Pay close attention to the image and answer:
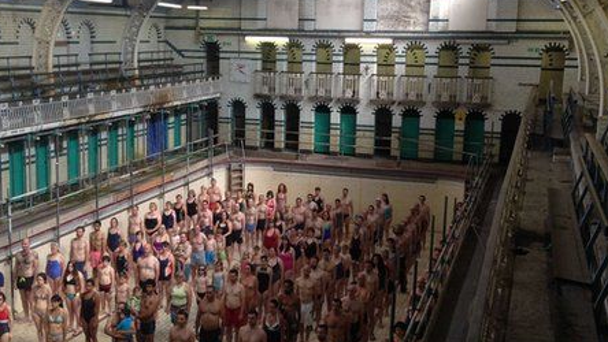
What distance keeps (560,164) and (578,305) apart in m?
9.92

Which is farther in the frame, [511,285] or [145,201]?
[145,201]

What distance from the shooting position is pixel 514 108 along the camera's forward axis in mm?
29726

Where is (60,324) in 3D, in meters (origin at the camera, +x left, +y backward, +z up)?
(4.17, -12.45, -2.65)

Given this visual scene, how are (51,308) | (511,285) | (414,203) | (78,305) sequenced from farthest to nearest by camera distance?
(414,203)
(78,305)
(51,308)
(511,285)

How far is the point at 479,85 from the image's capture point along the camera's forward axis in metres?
29.7

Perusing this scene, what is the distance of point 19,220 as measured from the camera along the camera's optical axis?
17976 mm

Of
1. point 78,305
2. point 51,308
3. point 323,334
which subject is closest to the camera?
point 323,334

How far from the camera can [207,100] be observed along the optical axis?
105ft

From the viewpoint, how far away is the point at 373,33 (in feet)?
101

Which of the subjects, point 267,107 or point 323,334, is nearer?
point 323,334

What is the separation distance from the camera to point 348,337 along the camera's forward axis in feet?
42.0

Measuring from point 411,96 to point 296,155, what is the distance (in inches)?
211

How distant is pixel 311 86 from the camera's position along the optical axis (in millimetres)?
31781

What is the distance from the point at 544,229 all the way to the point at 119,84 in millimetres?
19663

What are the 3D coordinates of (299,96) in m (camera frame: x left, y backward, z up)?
(0.22, -32.11, 3.24)

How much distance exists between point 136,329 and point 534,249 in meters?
8.00

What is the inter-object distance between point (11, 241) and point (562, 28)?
21.7 metres

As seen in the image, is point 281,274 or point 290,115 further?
point 290,115

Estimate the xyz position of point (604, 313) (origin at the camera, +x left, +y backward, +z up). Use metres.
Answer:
(-2.28, -5.74, -1.09)

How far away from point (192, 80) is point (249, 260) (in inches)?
593

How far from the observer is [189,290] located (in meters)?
15.4

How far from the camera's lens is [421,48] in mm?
30805
